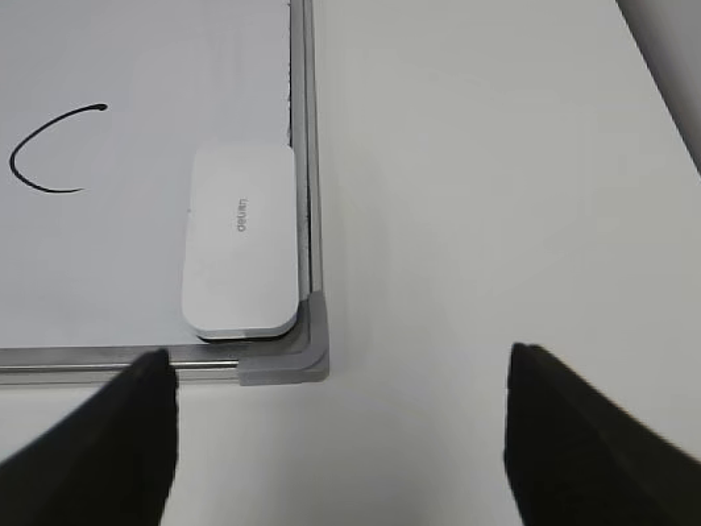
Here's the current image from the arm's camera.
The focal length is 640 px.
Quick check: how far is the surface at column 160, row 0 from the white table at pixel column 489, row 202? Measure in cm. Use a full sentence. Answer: The estimated distance from the white table at pixel column 489, row 202 to the surface at column 160, row 0 is 31.5 centimetres.
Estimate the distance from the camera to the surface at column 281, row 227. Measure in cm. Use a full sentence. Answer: The estimated depth of the surface at column 281, row 227 from the camera is 36.7 centimetres.
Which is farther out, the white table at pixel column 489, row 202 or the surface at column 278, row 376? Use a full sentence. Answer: Between the surface at column 278, row 376 and the white table at pixel column 489, row 202, the one that lies farther from the camera is the white table at pixel column 489, row 202.
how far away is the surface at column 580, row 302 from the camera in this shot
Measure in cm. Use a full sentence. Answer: Measured from the camera, the surface at column 580, row 302 is 39.0 centimetres away.
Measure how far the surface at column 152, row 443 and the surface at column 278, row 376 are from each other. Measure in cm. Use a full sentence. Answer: The surface at column 152, row 443 and the surface at column 278, row 376 are 24.2 centimetres apart.
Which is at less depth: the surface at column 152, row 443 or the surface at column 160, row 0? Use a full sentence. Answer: From the camera's viewpoint, the closer of the surface at column 152, row 443 and the surface at column 160, row 0 is the surface at column 152, row 443.
